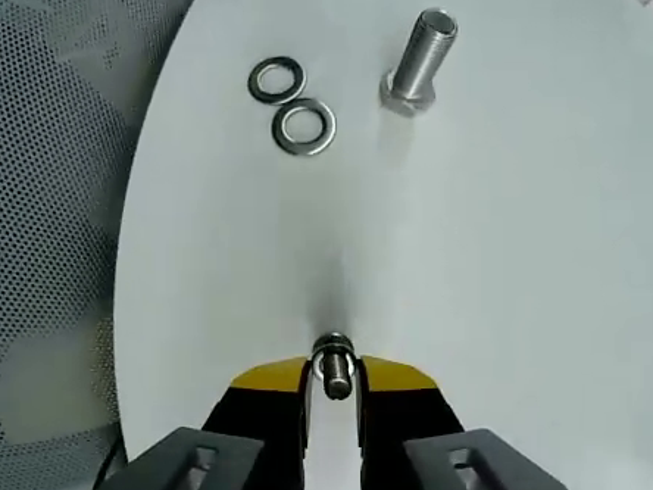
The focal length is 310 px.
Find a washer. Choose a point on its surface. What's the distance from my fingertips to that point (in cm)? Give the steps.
Where the fingertips would meet: pixel (345, 350), depth ~ 12.8 cm
Washer: pixel (306, 105), depth ~ 17.3 cm
Forward = object depth - fingertip depth = 17.3 - 12.8 = 4.5 cm
Right of the fingertips ~ -1.9 cm
Down from the fingertips ~ -12.4 cm
Straight-line distance = sqrt(forward**2 + right**2 + down**2) = sqrt(4.5**2 + (-1.9)**2 + (-12.4)**2) = 13.3 cm
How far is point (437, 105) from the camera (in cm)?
17.6
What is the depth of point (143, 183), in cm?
16.8
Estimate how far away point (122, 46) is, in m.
0.165
